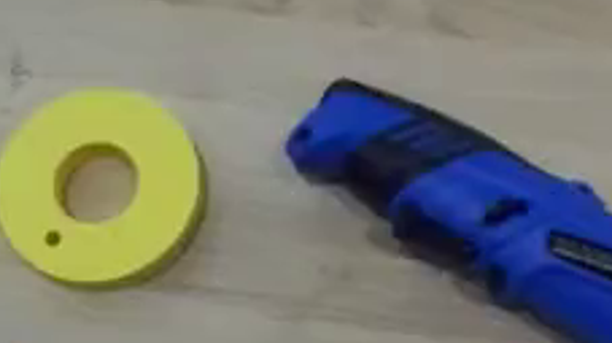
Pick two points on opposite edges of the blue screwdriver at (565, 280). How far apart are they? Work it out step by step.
True span ≈ 4.9 cm
Opposite edges: (542, 322), (606, 209)
Span in pixels = sqrt((606 - 542)^2 + (322 - 209)^2) = 130 px
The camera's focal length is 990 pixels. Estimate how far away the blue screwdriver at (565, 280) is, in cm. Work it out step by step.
Distance from the camera = focal length * true span / span in pixels = 990 * 4.9 / 130 = 37.3 cm
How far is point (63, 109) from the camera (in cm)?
43.6
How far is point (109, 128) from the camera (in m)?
0.431
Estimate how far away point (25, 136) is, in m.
0.434
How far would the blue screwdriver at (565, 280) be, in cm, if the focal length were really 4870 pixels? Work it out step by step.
Distance from the camera = focal length * true span / span in pixels = 4870 * 4.9 / 130 = 183.6 cm
